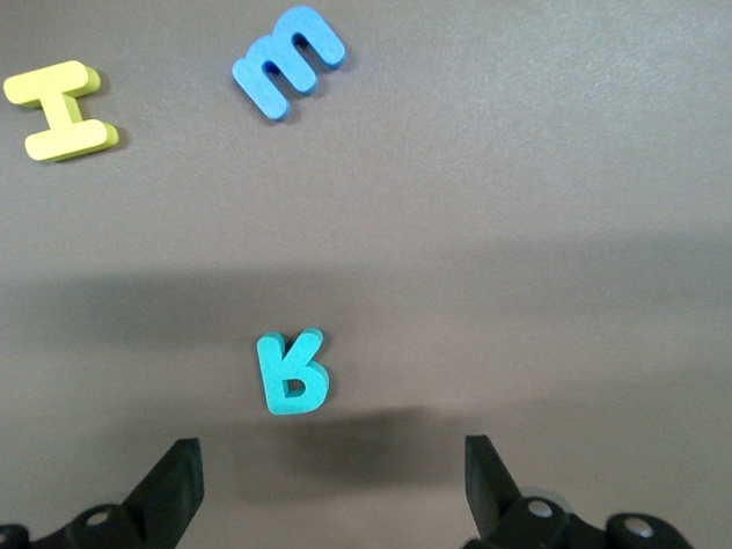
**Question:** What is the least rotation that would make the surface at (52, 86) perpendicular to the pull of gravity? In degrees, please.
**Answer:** 0

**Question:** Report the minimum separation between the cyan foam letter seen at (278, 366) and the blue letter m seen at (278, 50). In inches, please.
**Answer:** 3.0

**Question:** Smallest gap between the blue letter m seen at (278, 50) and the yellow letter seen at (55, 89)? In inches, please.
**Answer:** 1.9

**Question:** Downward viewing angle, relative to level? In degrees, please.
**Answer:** 80

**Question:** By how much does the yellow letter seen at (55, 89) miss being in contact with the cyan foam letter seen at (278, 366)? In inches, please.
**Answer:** 3.5

